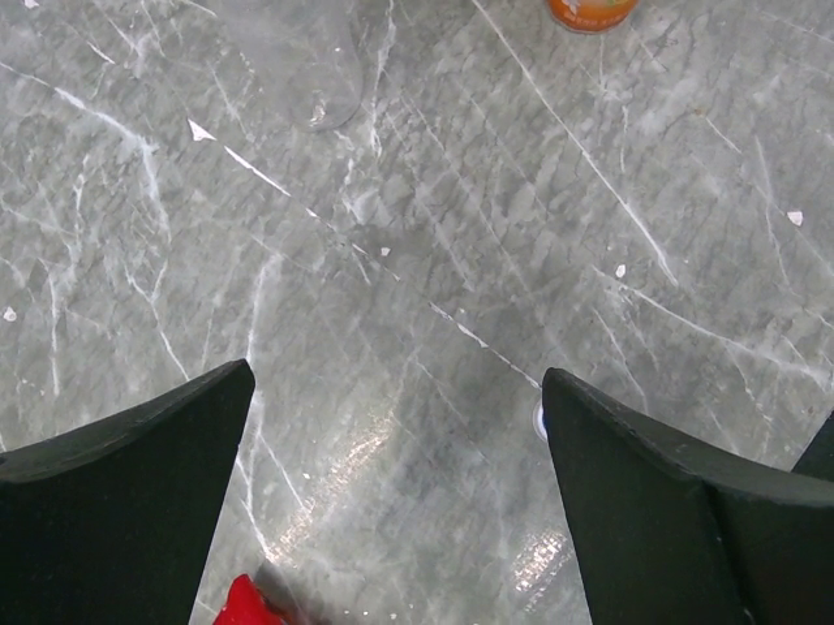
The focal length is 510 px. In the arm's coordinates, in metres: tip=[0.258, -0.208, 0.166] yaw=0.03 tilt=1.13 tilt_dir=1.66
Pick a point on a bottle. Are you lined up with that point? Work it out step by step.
Bottle: pixel (319, 83)
Going straight down, the gripper lands at: (434, 411)
Offset right in the picture ≈ -0.079 m
Offset up in the picture ≈ 0.219 m
Picture right, in the arm's axes = (cos(yaw), sin(yaw)) = (cos(0.03), sin(0.03)) = (1.000, 0.030)
Picture up, in the arm's axes = (-sin(yaw), cos(yaw)) = (-0.030, 1.000)
Move = offset right × picture right + offset up × picture up = -0.079 × (1.000, 0.030) + 0.219 × (-0.030, 1.000) = (-0.086, 0.217) m
Target = tip + move = (0.258, -0.208) + (-0.086, 0.217) = (0.172, 0.009) m
Distance to move = √((-0.086)² + 0.217²) = 0.233 m
Lined up (within 0.02 m)? 0.233 ≥ 0.02, so no
